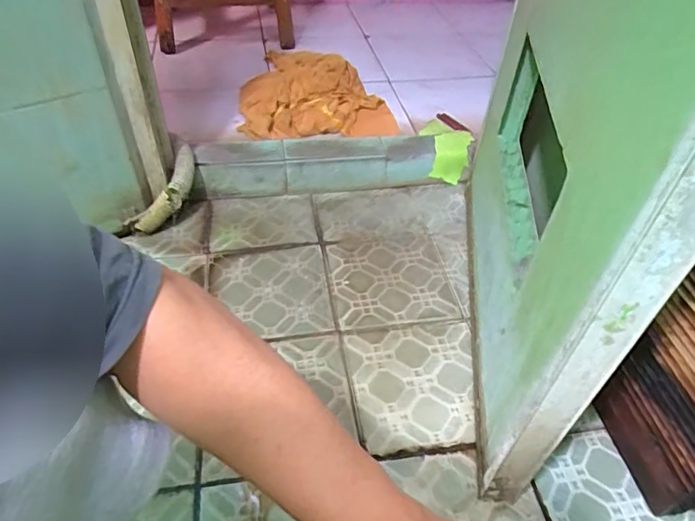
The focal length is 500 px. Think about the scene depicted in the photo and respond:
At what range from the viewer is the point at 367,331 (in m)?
0.783

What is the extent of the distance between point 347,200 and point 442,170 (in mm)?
211

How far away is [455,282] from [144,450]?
63.6 centimetres

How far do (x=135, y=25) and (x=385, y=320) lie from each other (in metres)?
0.654

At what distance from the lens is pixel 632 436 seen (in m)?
0.608

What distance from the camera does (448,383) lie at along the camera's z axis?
0.713 metres

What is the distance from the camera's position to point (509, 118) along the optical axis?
0.776 metres

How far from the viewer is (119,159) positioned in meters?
0.864

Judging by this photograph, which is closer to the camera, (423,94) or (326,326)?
(326,326)

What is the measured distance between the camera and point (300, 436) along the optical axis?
0.304m

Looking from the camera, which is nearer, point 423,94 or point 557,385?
point 557,385

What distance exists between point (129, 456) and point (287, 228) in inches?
27.10

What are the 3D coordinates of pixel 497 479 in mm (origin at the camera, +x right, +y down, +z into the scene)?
(165, 240, 550)

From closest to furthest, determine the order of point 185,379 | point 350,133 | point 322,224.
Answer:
point 185,379, point 322,224, point 350,133

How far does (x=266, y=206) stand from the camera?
103.2 cm

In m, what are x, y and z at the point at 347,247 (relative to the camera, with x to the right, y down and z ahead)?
(0.001, -0.024, 0.928)

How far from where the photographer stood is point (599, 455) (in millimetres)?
652

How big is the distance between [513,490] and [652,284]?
339mm

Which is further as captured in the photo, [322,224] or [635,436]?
[322,224]

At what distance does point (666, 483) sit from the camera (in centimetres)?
55.9

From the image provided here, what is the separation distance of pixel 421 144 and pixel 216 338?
2.762ft

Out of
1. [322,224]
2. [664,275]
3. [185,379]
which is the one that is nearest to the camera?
[185,379]

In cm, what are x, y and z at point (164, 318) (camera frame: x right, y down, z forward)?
(-10.5, 3.3, 28.8)
